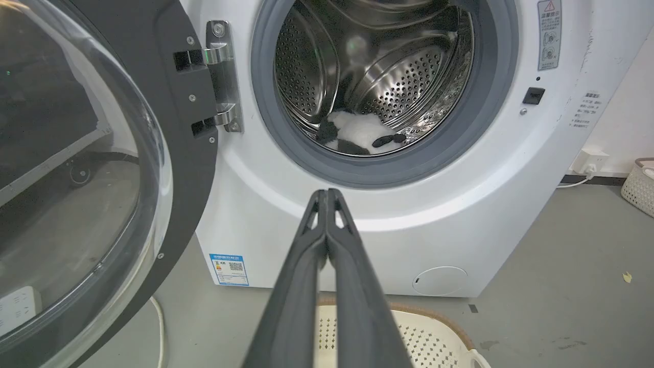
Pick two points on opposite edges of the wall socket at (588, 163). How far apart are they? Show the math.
Physical span ≈ 10.7 cm
Opposite edges: (581, 174), (597, 150)
Apparent span = sqrt((597 - 581)^2 + (174 - 150)^2) = 29 px
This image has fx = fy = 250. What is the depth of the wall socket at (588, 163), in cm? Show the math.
Distance = focal length * physical span / apparent span = 250 * 10.7 / 29 = 92.2 cm
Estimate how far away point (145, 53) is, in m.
0.233
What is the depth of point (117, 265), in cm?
24.9
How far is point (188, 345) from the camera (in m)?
0.498
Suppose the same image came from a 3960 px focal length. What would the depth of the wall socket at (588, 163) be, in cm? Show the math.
Distance = focal length * physical span / apparent span = 3960 * 10.7 / 29 = 1461.1 cm
